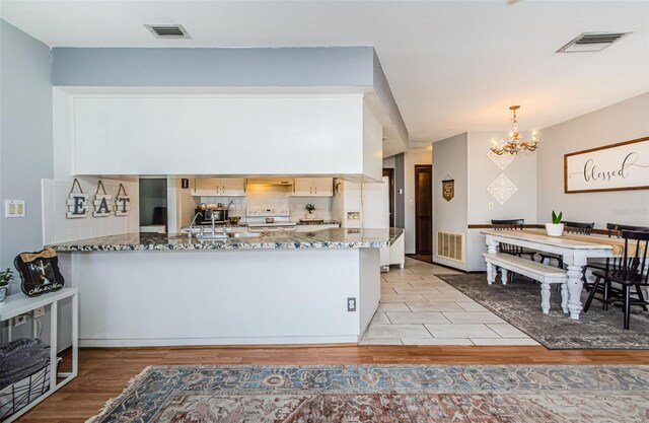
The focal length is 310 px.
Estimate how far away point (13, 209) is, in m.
2.198
